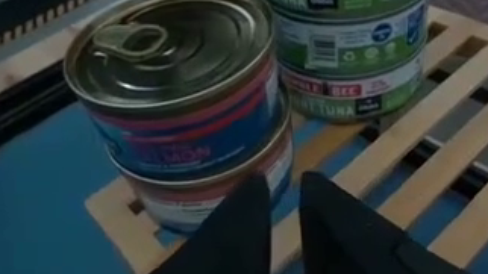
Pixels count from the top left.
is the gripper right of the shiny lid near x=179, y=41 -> Yes
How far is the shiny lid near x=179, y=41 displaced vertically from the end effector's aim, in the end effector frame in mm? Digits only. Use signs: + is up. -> 10
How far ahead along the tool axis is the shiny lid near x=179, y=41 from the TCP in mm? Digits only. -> 98
